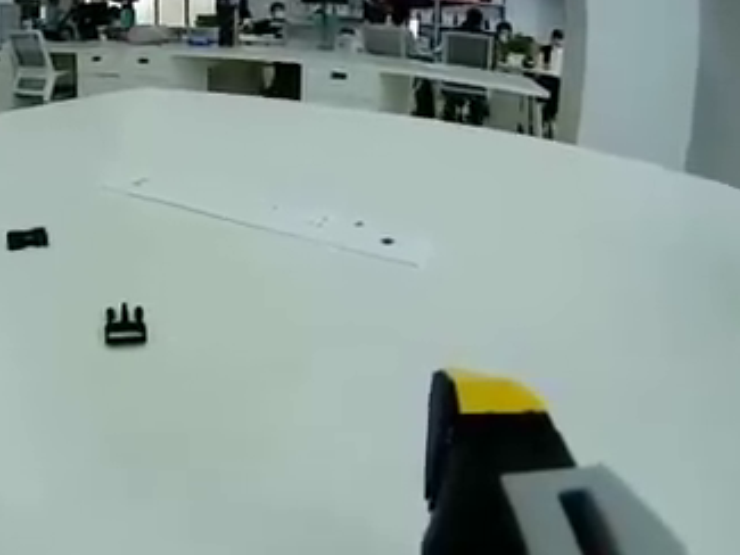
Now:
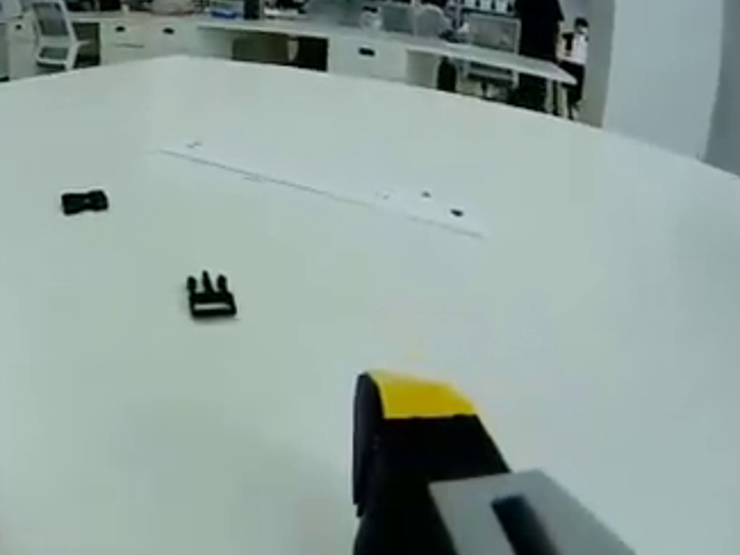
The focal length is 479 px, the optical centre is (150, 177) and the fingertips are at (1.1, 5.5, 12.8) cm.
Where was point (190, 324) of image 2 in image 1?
[104, 351]
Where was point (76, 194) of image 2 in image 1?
[20, 231]
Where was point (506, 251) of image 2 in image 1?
[442, 277]
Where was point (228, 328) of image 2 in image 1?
[141, 355]
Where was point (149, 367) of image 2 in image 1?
[65, 388]
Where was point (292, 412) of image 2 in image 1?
[206, 434]
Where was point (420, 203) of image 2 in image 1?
[351, 233]
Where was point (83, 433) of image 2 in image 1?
[2, 443]
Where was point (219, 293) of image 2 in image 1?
[134, 322]
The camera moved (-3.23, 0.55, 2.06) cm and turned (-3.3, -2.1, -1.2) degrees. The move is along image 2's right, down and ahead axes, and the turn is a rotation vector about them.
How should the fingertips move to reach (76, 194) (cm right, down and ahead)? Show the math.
Match in image 1: (20, 231)
Lens distortion: too large to triangulate
Estimated depth ≈ 31.7 cm
Right of the camera = (x - centre x) · depth / focal length = (76 - 150) · 31.7 / 479 = -4.9 cm
Down from the camera = (y - centre y) · depth / focal length = (194 - 177) · 31.7 / 479 = 1.1 cm
From the fingertips = (right, down, depth) - fingertips = (-4.9, 1.1, 31.7) - (1.1, 5.5, 12.8) = (-6.0, -4.4, 18.9) cm
Would closing now pinch that exact spot? no
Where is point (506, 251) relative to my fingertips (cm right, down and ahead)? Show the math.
Match in image 1: (442, 277)
Lens distortion: too large to triangulate
Estimated depth ≈ 23.4 cm
Right of the camera ≈ 22.1 cm
Down from the camera ≈ 4.6 cm
From the fingertips = (right, down, depth) - fingertips = (22.1, 4.6, 23.4) - (1.1, 5.5, 12.8) = (21.0, -0.9, 10.6) cm
Would closing now pinch that exact spot? no
